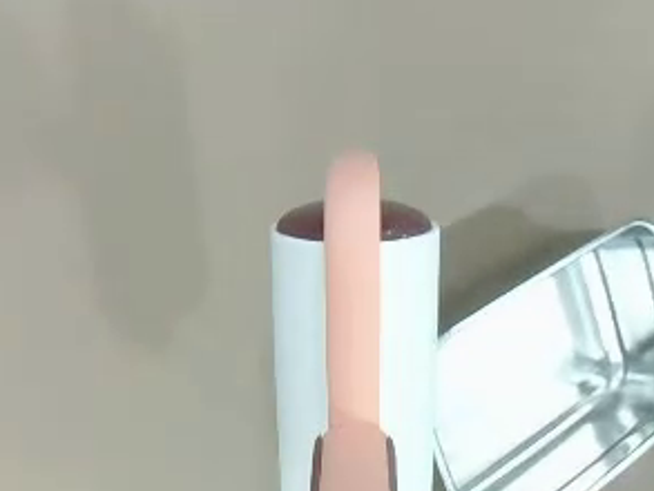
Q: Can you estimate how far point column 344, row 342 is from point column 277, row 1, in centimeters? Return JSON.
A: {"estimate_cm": 25}
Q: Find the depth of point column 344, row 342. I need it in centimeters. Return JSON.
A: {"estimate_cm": 17}
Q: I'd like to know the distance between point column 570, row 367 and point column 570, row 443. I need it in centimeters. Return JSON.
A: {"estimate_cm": 5}
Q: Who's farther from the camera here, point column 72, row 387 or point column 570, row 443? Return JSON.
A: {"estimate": "point column 570, row 443"}
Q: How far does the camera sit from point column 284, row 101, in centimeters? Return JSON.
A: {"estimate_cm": 38}
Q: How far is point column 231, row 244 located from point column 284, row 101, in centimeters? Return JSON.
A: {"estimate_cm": 7}
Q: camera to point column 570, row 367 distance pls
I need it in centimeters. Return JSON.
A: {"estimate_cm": 47}
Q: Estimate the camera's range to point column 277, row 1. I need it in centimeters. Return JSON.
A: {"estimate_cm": 38}
